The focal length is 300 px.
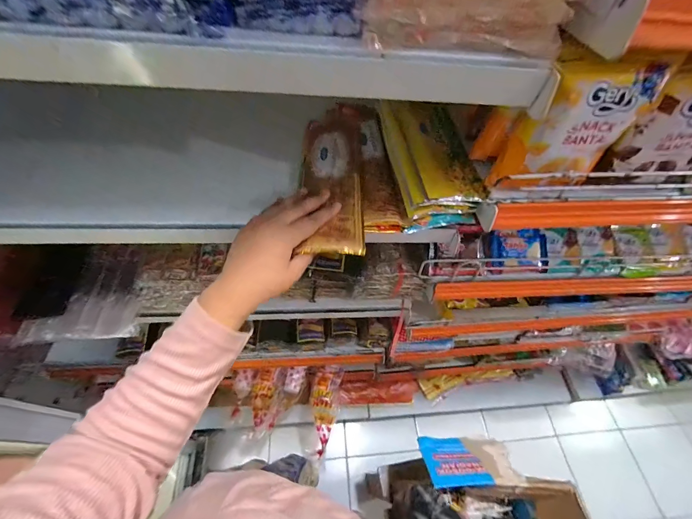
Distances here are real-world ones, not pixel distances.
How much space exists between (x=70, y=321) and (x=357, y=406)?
0.972 m

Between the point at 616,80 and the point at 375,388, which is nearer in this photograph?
the point at 616,80

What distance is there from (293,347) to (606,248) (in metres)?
0.712

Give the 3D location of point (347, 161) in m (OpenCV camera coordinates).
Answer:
(0.002, -0.139, 0.431)

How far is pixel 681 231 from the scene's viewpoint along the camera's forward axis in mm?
580

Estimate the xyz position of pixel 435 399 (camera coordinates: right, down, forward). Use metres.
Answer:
(0.362, 0.563, 1.230)

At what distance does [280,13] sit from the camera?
218 millimetres

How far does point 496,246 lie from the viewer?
21.16 inches

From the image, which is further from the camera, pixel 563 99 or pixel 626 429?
pixel 626 429

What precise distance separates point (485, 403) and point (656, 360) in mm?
740

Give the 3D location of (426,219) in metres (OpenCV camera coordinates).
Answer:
(0.101, -0.050, 0.382)

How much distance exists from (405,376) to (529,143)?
3.585 ft

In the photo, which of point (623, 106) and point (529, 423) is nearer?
point (623, 106)

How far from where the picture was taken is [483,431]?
1.294 meters

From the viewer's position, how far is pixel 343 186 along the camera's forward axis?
1.312 ft

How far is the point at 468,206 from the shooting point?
0.378 meters

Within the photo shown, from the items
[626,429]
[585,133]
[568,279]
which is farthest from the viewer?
[626,429]

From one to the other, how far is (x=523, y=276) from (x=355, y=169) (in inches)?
14.45

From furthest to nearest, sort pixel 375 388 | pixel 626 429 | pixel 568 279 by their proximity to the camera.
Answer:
pixel 626 429 → pixel 375 388 → pixel 568 279

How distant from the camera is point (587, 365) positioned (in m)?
1.086

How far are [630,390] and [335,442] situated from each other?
1.263 m

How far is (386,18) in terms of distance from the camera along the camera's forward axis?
0.211 metres

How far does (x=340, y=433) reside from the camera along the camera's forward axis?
125.7 cm
